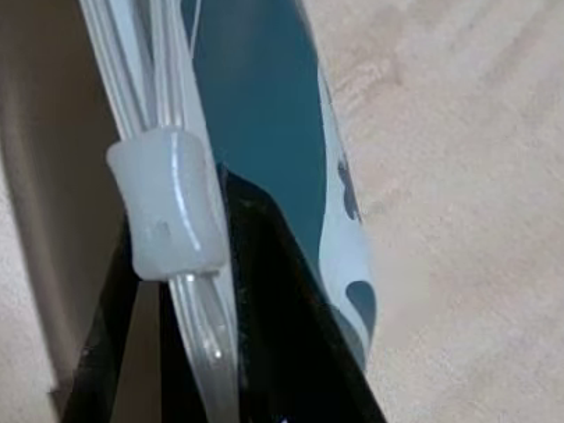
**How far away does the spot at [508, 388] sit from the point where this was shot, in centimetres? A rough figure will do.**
That's 18cm.

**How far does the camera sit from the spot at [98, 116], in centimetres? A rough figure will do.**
17cm or so.

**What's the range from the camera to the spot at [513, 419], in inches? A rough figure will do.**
Depth: 7in.

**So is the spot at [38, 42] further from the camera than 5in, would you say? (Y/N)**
Y.

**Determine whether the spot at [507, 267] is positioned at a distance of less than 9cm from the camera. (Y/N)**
N.

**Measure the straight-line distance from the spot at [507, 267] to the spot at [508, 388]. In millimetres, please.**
They're about 24mm apart.

